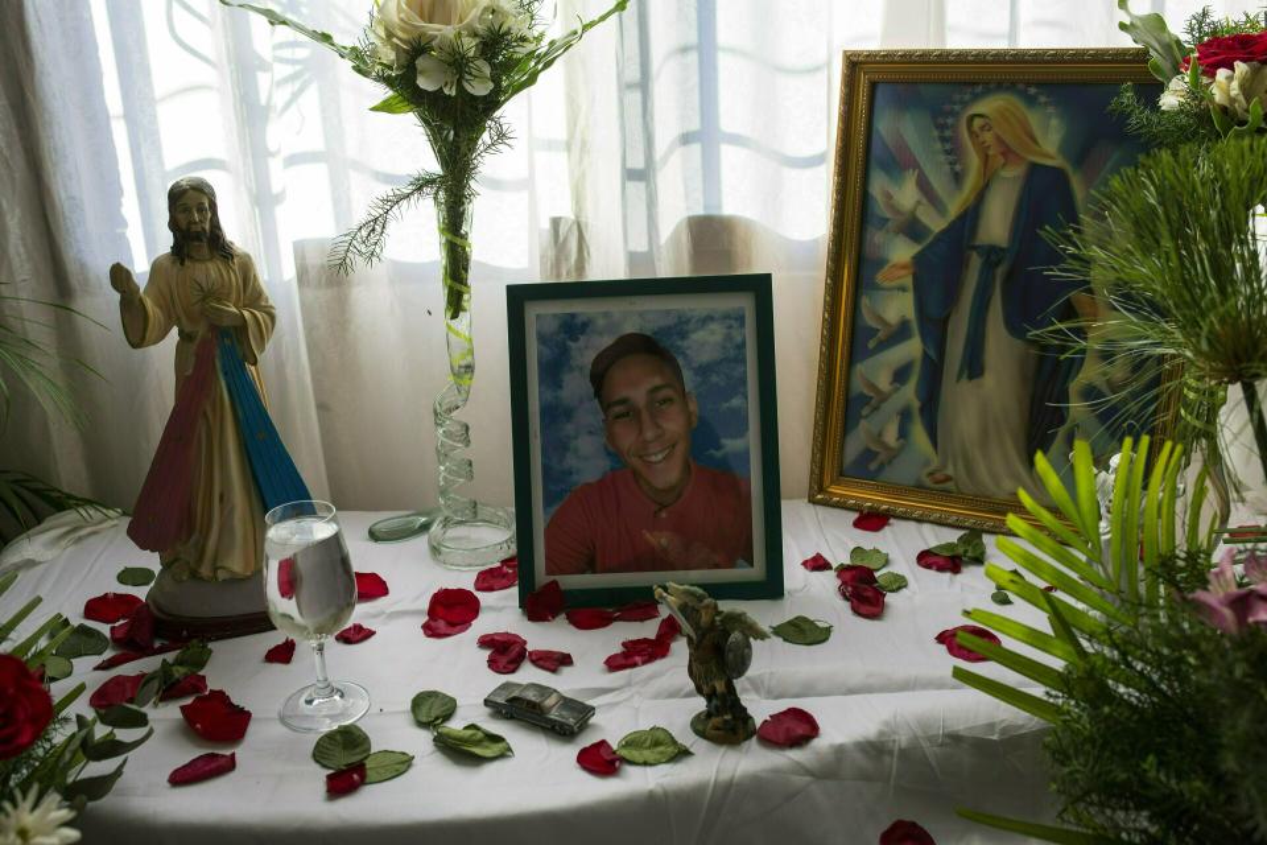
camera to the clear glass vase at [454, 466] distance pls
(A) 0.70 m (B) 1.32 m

B

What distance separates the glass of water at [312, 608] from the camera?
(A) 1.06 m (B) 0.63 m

A

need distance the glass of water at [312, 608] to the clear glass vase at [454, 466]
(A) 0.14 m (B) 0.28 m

B

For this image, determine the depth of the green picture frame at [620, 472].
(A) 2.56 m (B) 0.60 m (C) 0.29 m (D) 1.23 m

D

